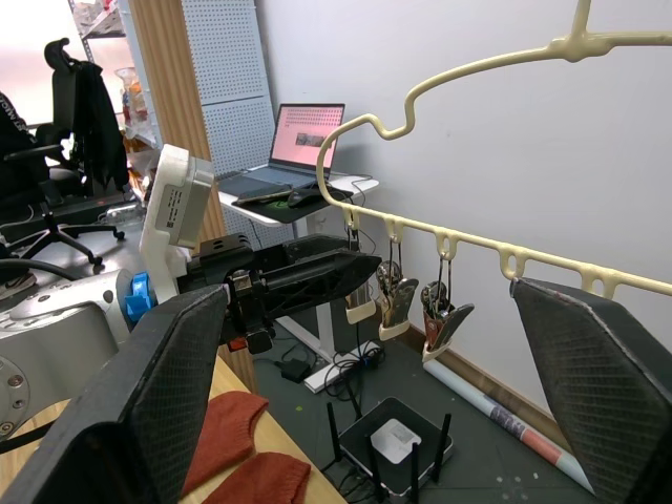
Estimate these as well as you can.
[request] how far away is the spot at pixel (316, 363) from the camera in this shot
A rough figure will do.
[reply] approximately 53 in
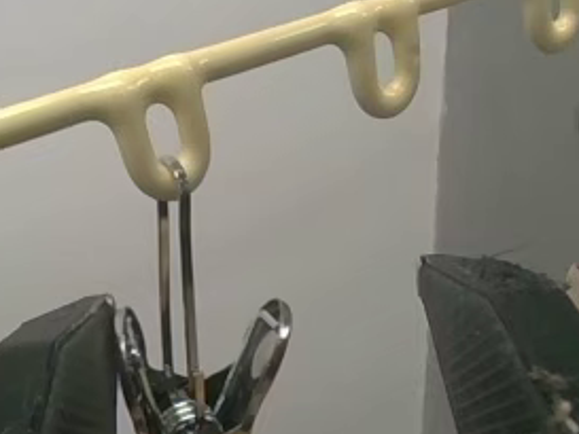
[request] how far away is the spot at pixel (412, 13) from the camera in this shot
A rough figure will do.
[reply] approximately 6 in
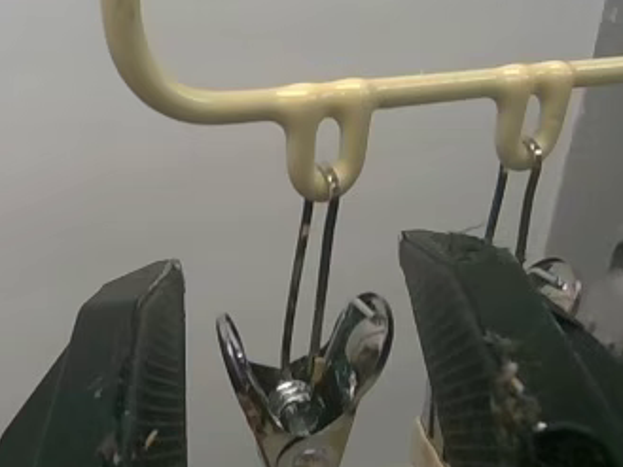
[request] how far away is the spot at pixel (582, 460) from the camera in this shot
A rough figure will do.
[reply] approximately 3 in
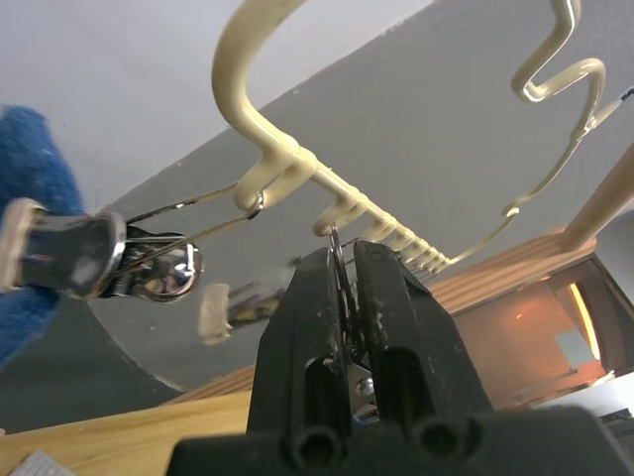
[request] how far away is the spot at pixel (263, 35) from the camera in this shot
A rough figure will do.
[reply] approximately 3 in
